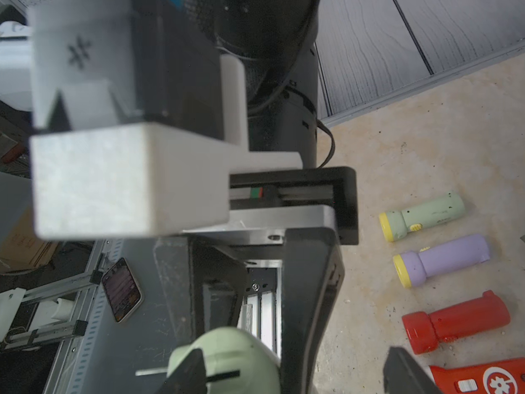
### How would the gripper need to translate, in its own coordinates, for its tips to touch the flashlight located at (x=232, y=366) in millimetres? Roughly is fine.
left: 23; down: 4; back: 1

